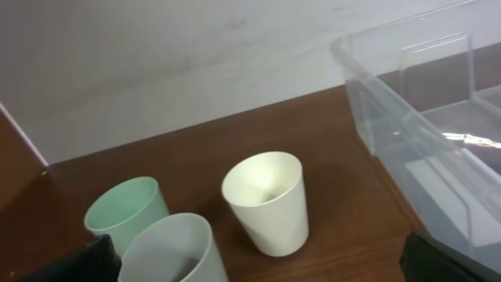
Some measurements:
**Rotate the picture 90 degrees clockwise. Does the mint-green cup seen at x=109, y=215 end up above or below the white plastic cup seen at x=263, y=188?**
Above

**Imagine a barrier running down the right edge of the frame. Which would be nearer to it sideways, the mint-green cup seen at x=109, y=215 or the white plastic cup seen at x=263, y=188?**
The white plastic cup

